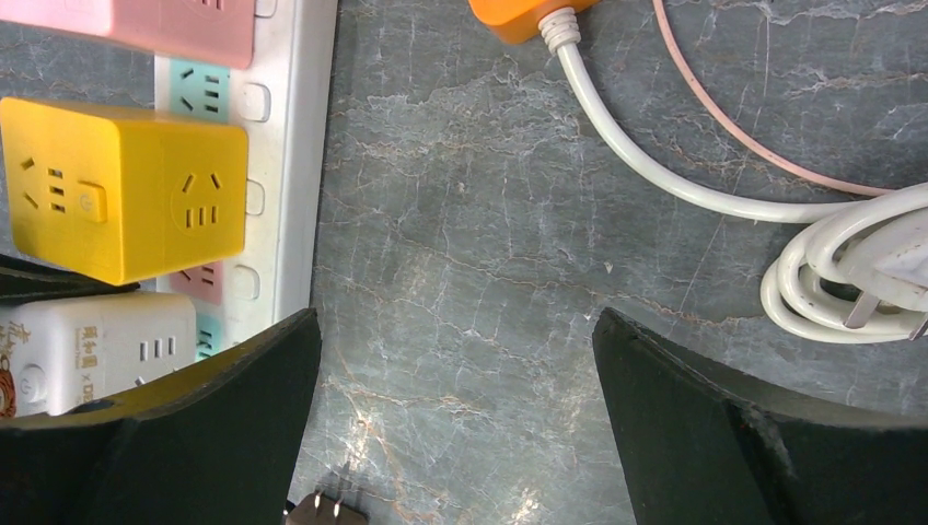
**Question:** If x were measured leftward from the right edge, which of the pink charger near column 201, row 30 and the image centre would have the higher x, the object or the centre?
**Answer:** the object

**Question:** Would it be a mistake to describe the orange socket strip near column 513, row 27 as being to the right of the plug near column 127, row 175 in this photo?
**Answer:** no

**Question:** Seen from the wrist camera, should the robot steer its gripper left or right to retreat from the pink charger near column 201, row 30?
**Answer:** right

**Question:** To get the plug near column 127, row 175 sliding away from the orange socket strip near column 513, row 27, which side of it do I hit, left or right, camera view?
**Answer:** right

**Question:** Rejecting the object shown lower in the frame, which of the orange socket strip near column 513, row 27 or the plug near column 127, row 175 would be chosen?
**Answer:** the orange socket strip

